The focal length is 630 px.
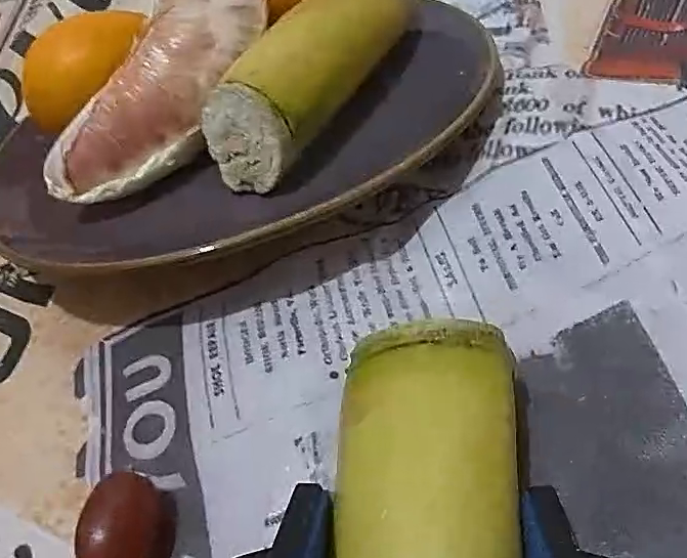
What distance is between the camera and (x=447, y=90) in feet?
0.62

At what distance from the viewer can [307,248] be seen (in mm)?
177

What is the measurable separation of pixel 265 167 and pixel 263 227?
3.6cm

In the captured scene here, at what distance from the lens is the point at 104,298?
0.19 metres

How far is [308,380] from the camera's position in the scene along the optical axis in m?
0.15

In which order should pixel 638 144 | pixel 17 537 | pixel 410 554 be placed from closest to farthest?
1. pixel 410 554
2. pixel 17 537
3. pixel 638 144

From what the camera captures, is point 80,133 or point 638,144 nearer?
point 638,144

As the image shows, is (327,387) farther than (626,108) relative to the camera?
No

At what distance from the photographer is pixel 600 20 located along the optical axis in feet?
0.70

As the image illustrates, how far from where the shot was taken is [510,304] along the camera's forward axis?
14.9cm

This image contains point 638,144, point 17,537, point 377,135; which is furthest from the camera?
point 377,135

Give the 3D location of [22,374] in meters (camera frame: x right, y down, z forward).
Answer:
(-0.104, 0.027, 0.183)

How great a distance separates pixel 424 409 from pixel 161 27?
163 millimetres

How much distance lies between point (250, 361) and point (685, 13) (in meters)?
0.20

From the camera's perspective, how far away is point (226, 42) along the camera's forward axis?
0.20 meters

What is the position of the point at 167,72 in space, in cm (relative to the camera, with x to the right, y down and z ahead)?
(-5.9, -6.9, 19.7)

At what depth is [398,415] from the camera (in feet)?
0.37

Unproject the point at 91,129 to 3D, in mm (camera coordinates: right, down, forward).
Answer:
(-81, -49, 188)

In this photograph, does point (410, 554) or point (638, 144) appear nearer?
point (410, 554)

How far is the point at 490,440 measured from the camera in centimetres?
10.9

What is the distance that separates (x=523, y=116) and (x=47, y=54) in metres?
0.18

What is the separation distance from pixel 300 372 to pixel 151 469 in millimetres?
45

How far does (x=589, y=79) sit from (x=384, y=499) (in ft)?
0.51
